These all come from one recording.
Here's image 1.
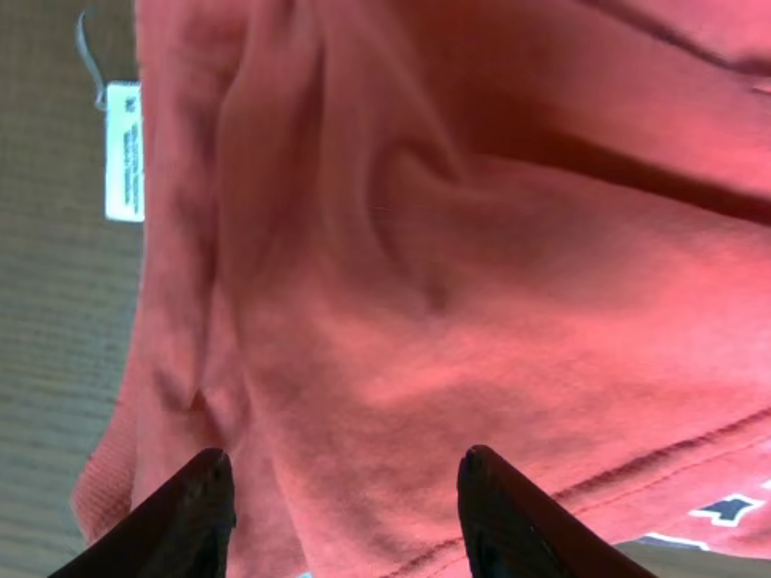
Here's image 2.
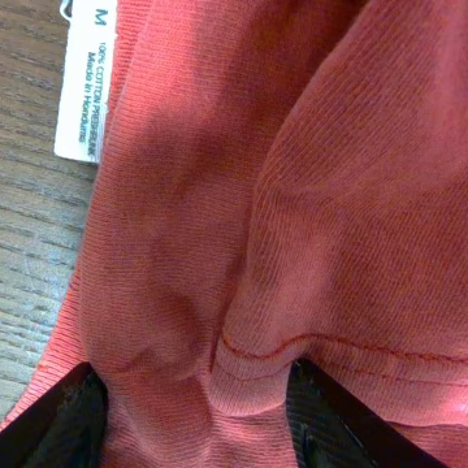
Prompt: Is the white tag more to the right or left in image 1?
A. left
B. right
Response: A. left

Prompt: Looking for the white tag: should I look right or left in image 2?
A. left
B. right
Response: A. left

